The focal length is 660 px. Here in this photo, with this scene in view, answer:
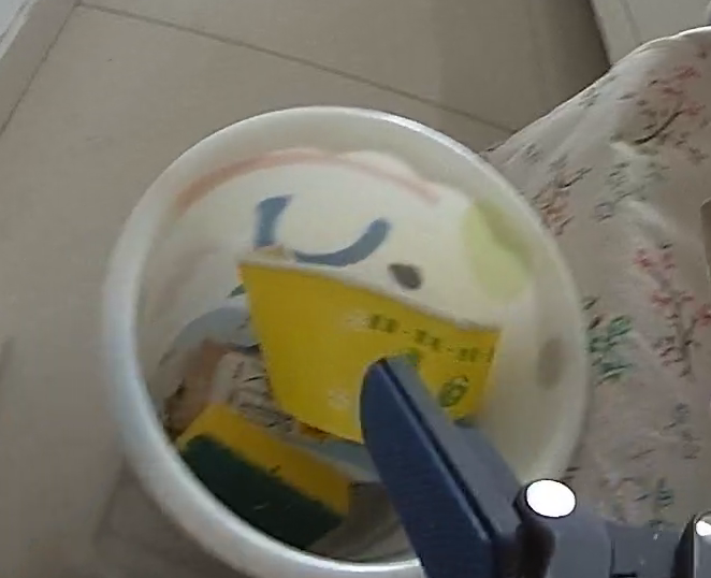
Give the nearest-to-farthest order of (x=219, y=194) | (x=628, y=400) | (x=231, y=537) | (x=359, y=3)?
(x=231, y=537)
(x=628, y=400)
(x=219, y=194)
(x=359, y=3)

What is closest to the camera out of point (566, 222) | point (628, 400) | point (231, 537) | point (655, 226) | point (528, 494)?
point (528, 494)

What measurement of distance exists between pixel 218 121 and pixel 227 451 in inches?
17.02

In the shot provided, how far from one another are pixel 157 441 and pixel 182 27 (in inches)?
23.99

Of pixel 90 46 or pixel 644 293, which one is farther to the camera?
pixel 90 46

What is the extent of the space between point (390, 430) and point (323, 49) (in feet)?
2.300

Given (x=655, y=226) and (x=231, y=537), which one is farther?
(x=655, y=226)

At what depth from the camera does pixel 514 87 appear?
0.822 metres

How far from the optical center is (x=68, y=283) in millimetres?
516

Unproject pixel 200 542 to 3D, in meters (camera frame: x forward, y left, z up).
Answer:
(0.189, 0.042, -0.078)

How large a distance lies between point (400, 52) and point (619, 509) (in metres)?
0.664

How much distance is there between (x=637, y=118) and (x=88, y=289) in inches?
17.03

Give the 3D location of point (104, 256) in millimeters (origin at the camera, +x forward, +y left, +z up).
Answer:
(537, 214, 27)

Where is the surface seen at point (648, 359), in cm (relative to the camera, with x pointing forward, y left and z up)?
(25.6, -12.4, -3.2)

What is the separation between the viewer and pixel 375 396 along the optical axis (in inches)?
4.17

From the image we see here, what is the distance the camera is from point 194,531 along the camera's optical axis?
0.189m

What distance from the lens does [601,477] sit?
229 mm

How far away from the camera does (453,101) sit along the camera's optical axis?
0.770 metres

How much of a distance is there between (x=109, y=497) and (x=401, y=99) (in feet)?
1.806

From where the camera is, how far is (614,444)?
0.774ft

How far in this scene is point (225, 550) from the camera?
18.9 cm

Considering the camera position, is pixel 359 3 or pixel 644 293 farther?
pixel 359 3

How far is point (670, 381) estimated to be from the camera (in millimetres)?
257
